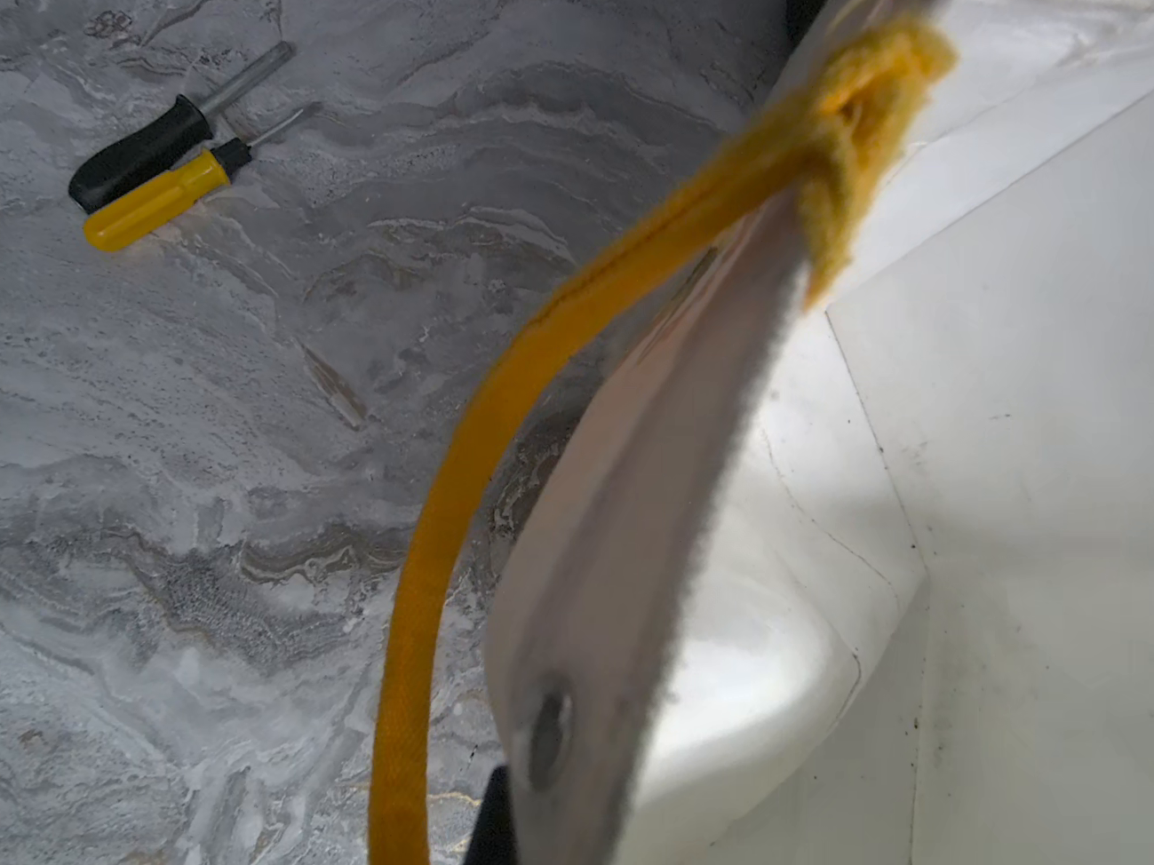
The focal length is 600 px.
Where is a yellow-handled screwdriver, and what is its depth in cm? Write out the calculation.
Location: (157, 200)
Edges: (89, 241), (296, 122)
Apparent span = sqrt((296 - 89)^2 + (241 - 122)^2) = 239 px
Actual span: about 12.2 cm
Distance = focal length * actual span / apparent span = 600 * 12.2 / 239 = 30.6 cm
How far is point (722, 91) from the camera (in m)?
0.39
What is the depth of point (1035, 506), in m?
0.25
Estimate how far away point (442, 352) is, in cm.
32.2
